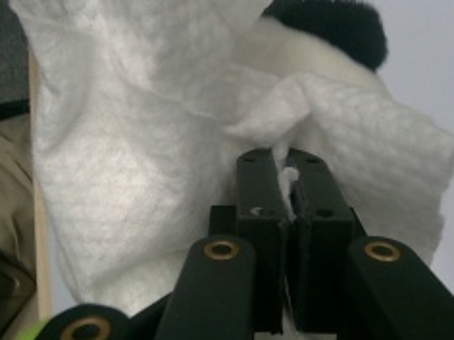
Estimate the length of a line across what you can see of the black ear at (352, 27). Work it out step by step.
True size ≈ 7.4 cm
Edge pixels: (301, 0), (386, 46)
Size in pixels = √((386 - 301)² + (46 - 0)²) = 97 px
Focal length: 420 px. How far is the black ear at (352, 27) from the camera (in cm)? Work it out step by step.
Depth = focal length · true size / size in pixels = 420 · 7.4 / 97 = 32.0 cm
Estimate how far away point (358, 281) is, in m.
0.064
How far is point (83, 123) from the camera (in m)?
0.109
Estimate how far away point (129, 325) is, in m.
0.056
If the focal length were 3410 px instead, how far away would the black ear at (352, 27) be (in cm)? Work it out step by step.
Depth = focal length · true size / size in pixels = 3410 · 7.4 / 97 = 260.1 cm
